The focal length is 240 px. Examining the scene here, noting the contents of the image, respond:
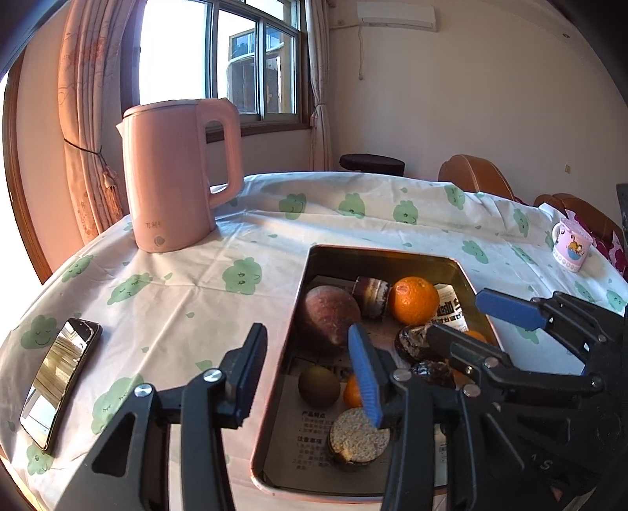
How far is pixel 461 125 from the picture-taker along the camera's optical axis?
1.69 m

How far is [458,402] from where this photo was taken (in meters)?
0.06

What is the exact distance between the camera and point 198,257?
0.29m

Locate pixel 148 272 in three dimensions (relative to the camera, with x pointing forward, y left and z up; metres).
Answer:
(0.264, 0.206, -0.004)

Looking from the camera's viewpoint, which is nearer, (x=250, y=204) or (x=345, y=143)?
(x=250, y=204)

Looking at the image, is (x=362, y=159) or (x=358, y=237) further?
(x=362, y=159)

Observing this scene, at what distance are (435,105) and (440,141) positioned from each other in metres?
0.39

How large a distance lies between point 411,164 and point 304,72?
141.2 cm

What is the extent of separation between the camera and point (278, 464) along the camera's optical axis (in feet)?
0.34

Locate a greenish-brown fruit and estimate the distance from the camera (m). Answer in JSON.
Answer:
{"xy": [319, 385], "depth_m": 0.128}

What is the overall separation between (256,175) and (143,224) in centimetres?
22.7

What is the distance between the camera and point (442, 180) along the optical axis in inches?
69.01

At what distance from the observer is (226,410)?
6.4 cm

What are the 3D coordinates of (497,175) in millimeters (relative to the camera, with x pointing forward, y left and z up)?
(1017, -1141, 558)

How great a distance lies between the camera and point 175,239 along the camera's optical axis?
0.30m

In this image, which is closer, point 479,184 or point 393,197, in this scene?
point 393,197

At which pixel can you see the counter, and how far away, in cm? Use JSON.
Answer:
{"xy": [187, 299], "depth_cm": 22.3}

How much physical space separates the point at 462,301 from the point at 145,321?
30.5 cm

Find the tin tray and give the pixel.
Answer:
[302,290]

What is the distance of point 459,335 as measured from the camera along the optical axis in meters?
0.10
